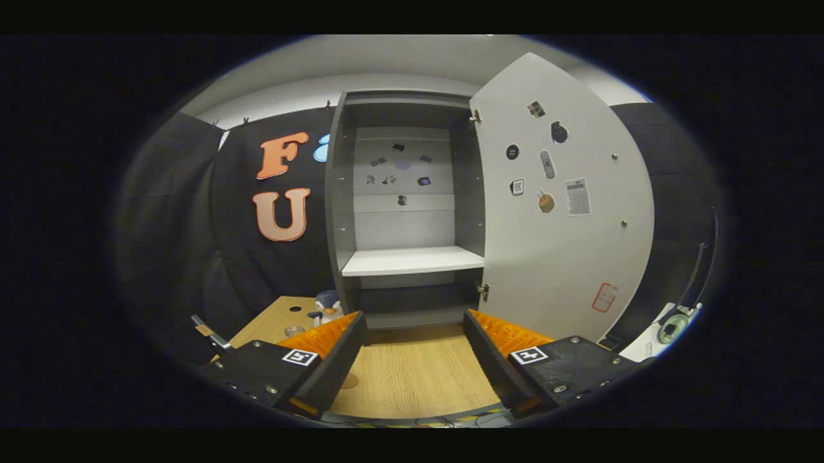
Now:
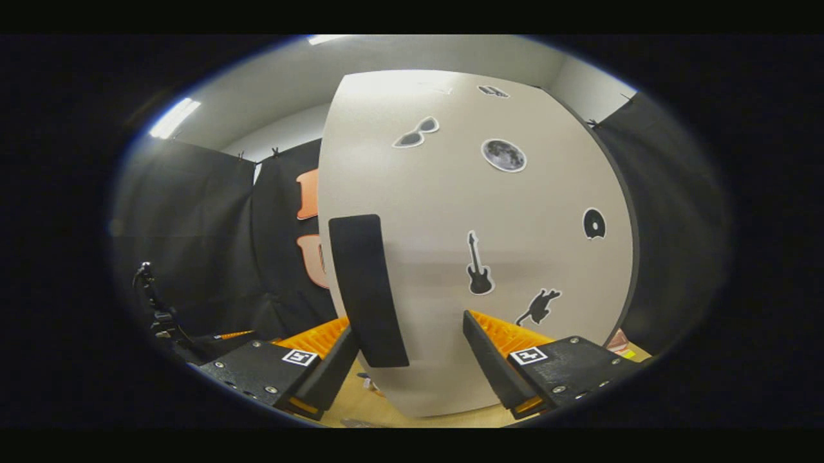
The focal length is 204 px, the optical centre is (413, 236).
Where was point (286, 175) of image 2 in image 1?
[251, 141]
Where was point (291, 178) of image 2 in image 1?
[256, 144]
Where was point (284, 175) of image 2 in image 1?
[249, 142]
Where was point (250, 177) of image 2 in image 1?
[217, 142]
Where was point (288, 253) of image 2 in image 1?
[243, 210]
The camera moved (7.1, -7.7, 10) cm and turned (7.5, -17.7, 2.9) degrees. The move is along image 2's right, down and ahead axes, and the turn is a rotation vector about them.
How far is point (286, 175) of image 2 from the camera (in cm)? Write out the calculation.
Same point in image 1: (251, 141)
Lens distortion: too large to triangulate
Depth by eye ≈ 87.9 cm
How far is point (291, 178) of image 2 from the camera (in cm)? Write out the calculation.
Same point in image 1: (256, 144)
Lens distortion: too large to triangulate
Depth by eye ≈ 88.1 cm
